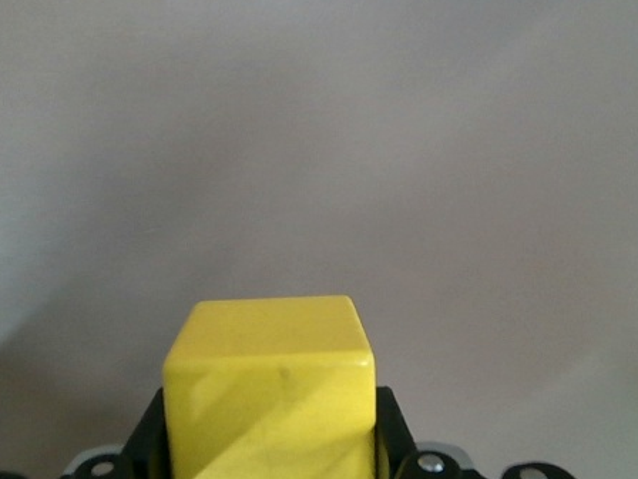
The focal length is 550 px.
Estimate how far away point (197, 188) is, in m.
0.367
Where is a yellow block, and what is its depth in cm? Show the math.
Position in the image: (269, 378)
Endpoints: (168, 426), (373, 418)
Size in pixels = √((373 − 168)² + (426 − 418)²) = 205 px
True size ≈ 5.0 cm
Distance from the camera = focal length × true size ÷ size in pixels = 550 × 5.0 ÷ 205 = 13.4 cm
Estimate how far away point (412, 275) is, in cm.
41.5
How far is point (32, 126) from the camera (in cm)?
33.7
